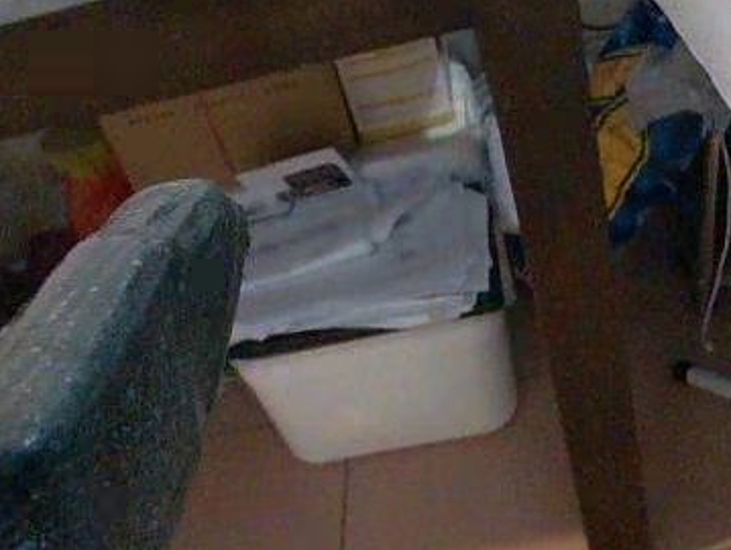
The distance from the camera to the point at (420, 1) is 0.47 metres.
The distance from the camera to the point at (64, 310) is 0.07 metres.
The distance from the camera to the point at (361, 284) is 0.91 metres.
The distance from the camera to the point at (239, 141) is 1.04 metres.
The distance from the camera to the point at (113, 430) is 0.07 metres.
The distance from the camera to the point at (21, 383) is 0.06 metres.
